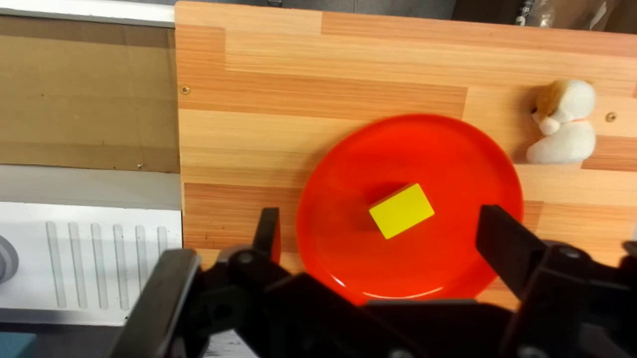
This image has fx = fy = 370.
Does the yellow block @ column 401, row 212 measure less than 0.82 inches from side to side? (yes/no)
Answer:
No.
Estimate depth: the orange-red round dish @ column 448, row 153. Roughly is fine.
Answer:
12 inches.
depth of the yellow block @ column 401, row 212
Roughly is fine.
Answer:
12 inches.
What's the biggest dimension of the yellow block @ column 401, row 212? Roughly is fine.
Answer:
2 inches.
